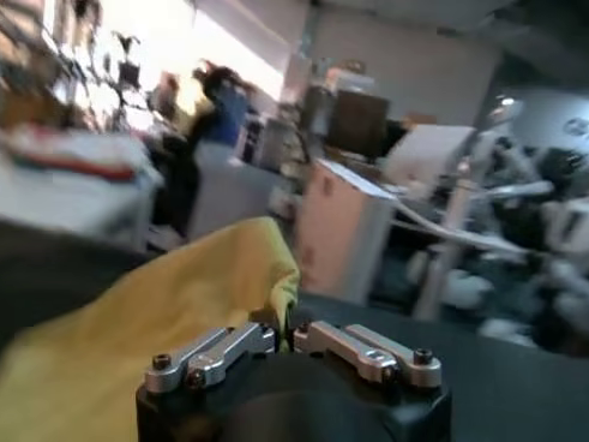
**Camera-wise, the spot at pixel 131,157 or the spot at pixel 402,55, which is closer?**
spot at pixel 131,157

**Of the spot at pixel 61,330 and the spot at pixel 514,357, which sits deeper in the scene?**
spot at pixel 514,357

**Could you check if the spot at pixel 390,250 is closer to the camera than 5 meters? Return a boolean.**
true

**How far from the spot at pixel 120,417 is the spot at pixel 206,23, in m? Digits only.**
7.526

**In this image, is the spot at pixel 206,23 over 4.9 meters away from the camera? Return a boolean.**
true

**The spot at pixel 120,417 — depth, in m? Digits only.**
0.308

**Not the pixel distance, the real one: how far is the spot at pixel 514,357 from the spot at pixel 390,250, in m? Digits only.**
3.208

